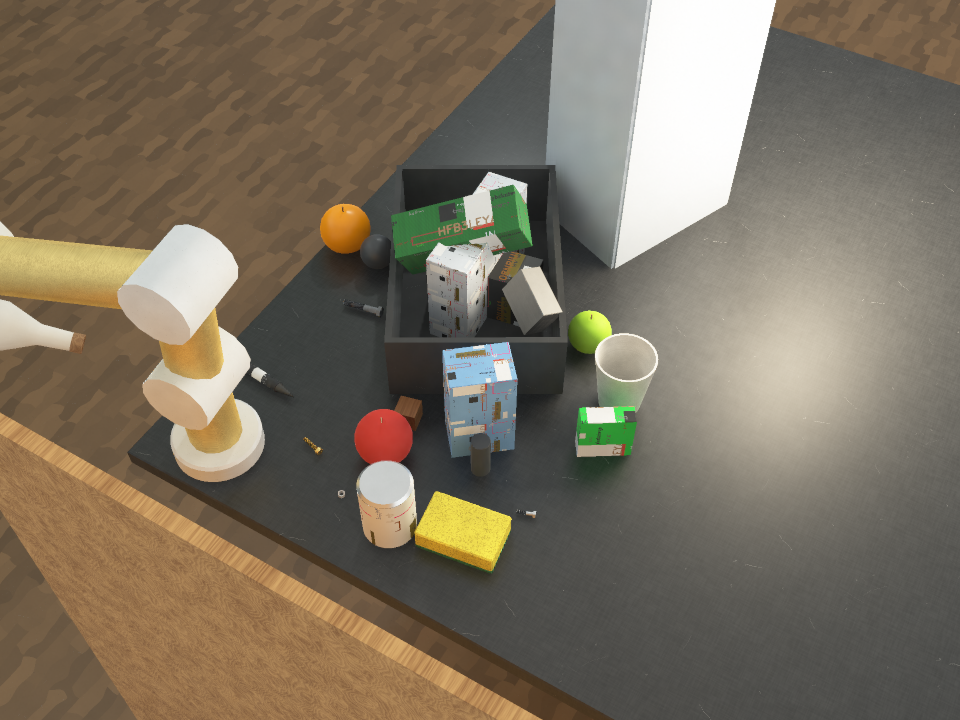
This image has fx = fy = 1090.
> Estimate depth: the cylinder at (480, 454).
4.9 feet.
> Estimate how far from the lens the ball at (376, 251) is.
5.7 feet.
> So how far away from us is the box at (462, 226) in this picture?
5.2 feet.
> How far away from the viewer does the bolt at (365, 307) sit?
5.7 feet.
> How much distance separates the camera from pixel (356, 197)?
10.7 feet.
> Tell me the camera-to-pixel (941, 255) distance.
6.0 feet.
